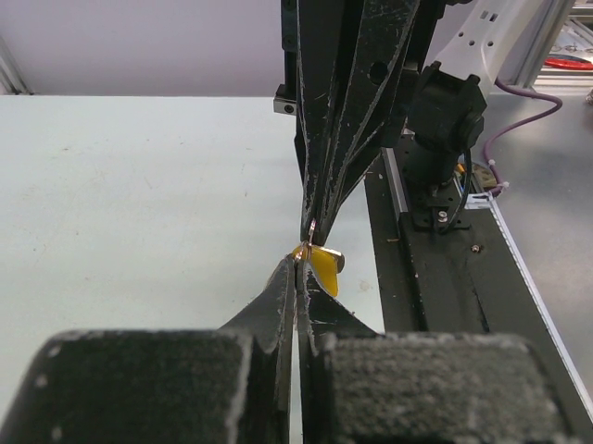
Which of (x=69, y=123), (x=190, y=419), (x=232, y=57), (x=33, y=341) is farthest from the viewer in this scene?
(x=232, y=57)

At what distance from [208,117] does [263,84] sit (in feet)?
0.528

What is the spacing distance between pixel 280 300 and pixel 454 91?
14.92 inches

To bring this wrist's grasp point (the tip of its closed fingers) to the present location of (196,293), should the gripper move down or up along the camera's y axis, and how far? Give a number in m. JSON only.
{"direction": "down", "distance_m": 0.057}

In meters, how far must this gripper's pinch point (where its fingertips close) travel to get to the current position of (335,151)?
0.058

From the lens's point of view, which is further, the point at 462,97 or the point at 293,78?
the point at 462,97

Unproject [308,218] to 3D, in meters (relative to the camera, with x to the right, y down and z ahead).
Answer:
(0.004, -0.003, 0.175)

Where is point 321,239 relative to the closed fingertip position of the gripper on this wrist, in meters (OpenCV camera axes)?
(0.013, -0.011, 0.027)

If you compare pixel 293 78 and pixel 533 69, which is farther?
pixel 533 69

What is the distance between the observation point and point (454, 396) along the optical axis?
0.031 meters

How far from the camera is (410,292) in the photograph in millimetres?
401

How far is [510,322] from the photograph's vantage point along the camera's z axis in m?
0.362

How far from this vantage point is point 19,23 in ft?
2.169

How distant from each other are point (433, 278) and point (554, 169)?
0.298m

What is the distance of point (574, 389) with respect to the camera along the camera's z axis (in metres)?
0.319

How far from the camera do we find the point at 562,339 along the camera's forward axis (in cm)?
35.4

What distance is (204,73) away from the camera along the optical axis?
716mm

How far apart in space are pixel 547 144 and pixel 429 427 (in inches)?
26.81

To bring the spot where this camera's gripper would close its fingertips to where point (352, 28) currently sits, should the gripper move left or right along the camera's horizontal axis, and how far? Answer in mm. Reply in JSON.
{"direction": "right", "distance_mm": 25}

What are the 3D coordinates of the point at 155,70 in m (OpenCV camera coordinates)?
(-0.288, -0.308, 0.716)

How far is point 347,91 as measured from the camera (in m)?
0.160

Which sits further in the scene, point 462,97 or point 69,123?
point 69,123

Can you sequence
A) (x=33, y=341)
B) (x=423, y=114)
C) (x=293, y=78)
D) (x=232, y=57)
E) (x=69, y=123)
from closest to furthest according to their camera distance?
1. (x=293, y=78)
2. (x=33, y=341)
3. (x=423, y=114)
4. (x=69, y=123)
5. (x=232, y=57)

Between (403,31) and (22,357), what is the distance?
1.358ft

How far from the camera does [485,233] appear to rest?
0.442 meters

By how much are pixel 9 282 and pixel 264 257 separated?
282mm

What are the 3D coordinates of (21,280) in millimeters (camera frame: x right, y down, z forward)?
(-309, 62, 398)
